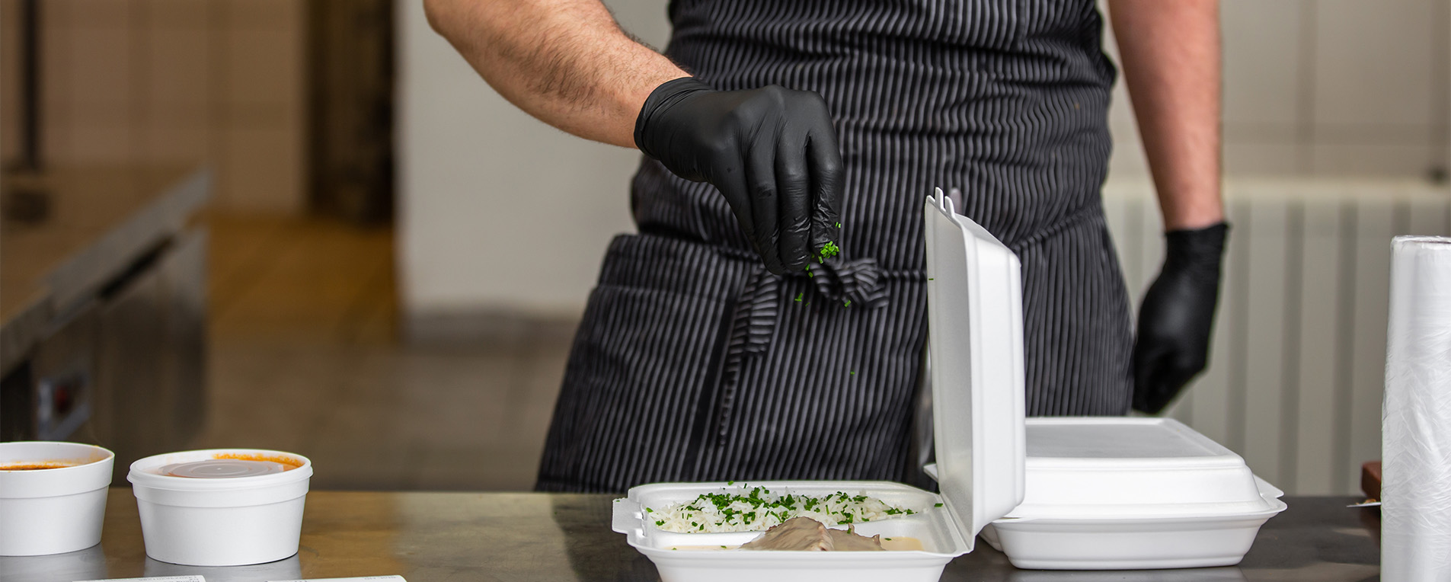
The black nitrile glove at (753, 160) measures 10 centimetres across.
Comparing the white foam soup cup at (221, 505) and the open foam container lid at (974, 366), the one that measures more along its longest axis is the open foam container lid.
